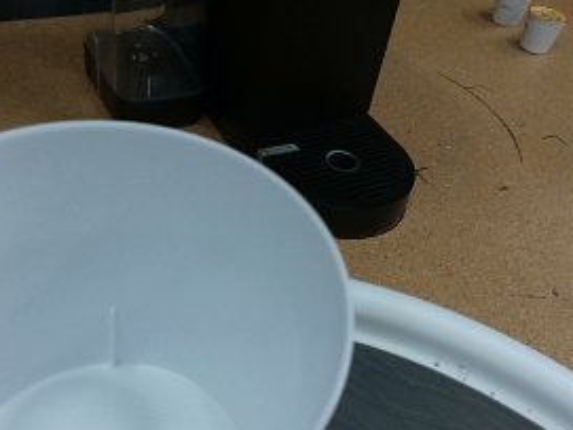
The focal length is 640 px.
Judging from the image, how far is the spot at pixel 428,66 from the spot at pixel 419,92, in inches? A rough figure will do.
2
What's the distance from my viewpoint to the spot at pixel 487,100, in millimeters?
674
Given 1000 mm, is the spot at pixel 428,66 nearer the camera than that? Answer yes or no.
yes
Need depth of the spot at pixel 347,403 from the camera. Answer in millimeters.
175
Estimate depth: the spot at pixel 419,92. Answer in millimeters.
665
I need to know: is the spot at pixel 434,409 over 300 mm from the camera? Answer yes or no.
no
